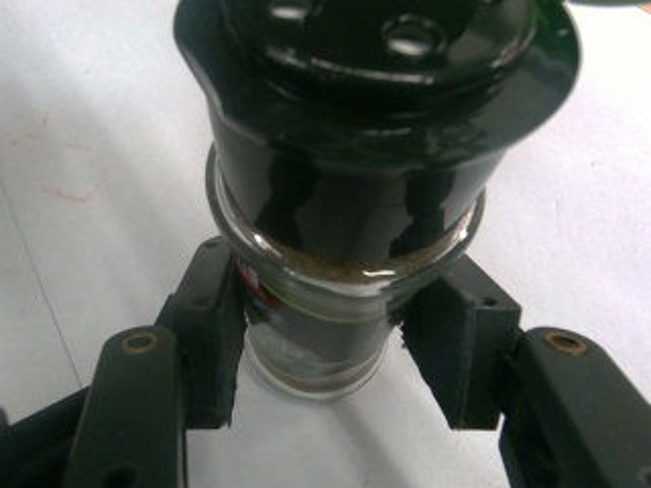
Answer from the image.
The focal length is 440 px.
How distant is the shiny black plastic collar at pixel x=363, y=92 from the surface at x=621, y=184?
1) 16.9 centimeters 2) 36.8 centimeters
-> 1
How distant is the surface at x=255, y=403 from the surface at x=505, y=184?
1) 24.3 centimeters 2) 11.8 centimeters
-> 2
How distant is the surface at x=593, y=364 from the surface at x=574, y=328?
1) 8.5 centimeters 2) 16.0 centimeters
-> 1
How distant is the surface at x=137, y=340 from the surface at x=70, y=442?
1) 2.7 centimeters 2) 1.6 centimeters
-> 2
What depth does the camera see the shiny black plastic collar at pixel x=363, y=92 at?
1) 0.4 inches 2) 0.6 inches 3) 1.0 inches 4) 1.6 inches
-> 4
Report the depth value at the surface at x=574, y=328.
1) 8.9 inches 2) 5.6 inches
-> 2
